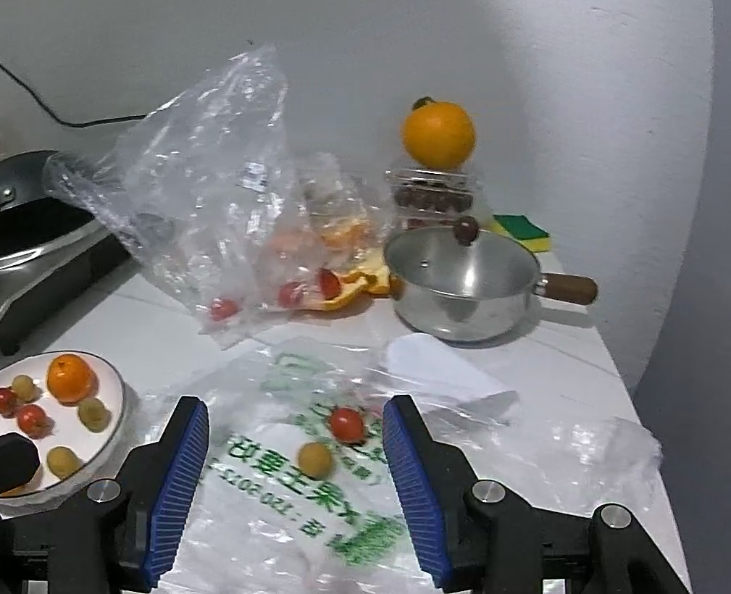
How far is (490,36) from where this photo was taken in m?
0.559

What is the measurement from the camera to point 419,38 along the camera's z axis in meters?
0.572

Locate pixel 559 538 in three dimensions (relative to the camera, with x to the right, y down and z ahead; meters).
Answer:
(0.038, 0.044, 0.069)

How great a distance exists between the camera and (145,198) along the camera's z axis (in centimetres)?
40.3

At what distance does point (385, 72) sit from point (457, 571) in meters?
0.658

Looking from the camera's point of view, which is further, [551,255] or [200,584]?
[551,255]

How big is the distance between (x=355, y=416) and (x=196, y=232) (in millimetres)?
254

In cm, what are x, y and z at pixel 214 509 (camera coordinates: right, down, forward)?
(-9.7, 14.4, 26.4)

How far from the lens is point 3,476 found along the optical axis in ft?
0.298

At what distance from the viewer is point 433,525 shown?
7.4cm

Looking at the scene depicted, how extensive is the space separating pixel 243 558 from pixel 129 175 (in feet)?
1.183

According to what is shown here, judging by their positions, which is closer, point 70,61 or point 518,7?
point 518,7

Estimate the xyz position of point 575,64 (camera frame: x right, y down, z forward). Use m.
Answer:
(0.333, -0.343, 0.559)

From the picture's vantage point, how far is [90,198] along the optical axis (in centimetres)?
48.0

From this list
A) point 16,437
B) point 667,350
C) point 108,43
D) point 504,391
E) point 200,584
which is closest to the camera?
point 16,437

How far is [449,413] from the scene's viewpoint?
0.971ft

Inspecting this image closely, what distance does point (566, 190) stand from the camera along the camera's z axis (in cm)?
65.8

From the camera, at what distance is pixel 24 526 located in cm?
5.5

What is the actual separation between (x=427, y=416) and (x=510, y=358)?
15.5 centimetres

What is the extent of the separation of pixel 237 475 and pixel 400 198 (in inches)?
16.67

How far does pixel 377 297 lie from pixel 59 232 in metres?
0.397

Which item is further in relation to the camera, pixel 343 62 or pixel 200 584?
pixel 343 62

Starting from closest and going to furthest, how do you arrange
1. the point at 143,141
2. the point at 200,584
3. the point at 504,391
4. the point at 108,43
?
the point at 200,584 < the point at 504,391 < the point at 143,141 < the point at 108,43
